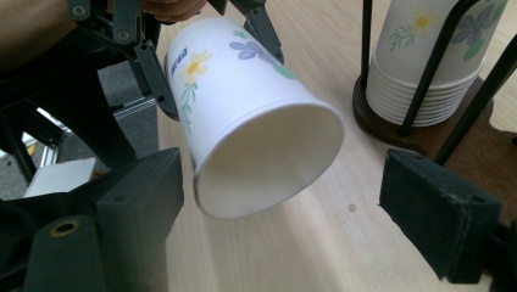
| estimated depth of the paper cup near (262, 102) | 8.2 cm |
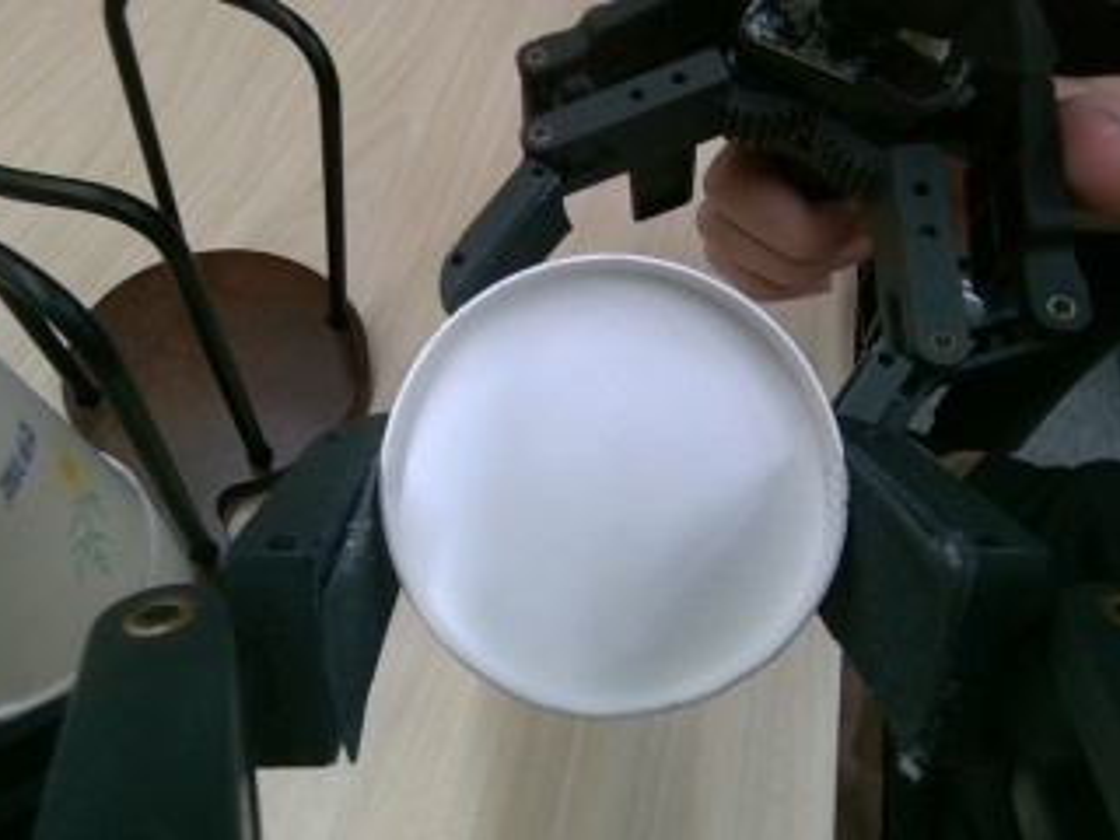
| estimated depth of the paper cup near (614, 481) | 8.6 cm |
